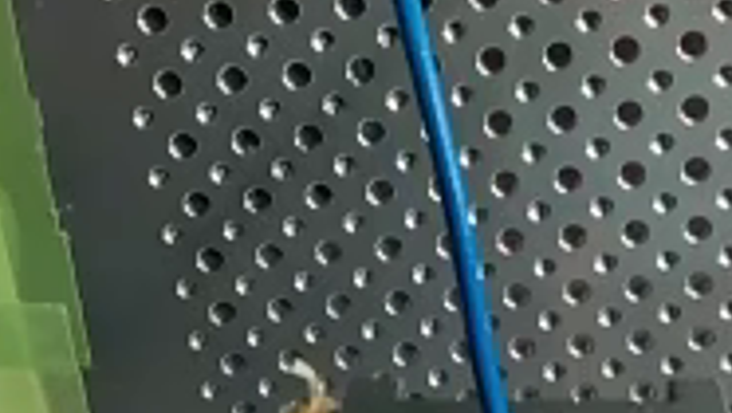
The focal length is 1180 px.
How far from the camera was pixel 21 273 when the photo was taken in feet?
1.358

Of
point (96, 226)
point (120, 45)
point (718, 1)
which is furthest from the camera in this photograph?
point (96, 226)

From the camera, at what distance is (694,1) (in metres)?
0.340

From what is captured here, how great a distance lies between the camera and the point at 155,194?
39.4 centimetres

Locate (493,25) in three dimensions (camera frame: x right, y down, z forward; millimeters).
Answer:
(38, -54, 353)

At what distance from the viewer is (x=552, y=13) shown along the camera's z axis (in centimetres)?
34.9

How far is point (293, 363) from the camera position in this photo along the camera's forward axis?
0.410m

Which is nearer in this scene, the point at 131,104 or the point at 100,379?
the point at 131,104

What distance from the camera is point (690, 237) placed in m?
0.370

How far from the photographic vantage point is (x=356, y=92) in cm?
36.9

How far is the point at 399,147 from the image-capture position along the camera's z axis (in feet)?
1.224

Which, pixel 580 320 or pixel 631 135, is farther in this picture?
pixel 580 320

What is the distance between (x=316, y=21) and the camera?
0.362 meters

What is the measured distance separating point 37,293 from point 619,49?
210 millimetres

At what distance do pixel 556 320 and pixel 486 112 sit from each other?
77 millimetres

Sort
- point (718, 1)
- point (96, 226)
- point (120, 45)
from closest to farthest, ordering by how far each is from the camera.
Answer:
point (718, 1) < point (120, 45) < point (96, 226)

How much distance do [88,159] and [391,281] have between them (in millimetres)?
103

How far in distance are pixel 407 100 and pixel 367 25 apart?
26 mm

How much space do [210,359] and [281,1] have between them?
0.128 meters

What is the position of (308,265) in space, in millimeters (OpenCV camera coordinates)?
(-19, 20, 395)

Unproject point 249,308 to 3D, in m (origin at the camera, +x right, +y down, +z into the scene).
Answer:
(-0.039, 0.035, 0.405)

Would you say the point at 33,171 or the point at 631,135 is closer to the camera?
the point at 631,135

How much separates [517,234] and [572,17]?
0.074 meters
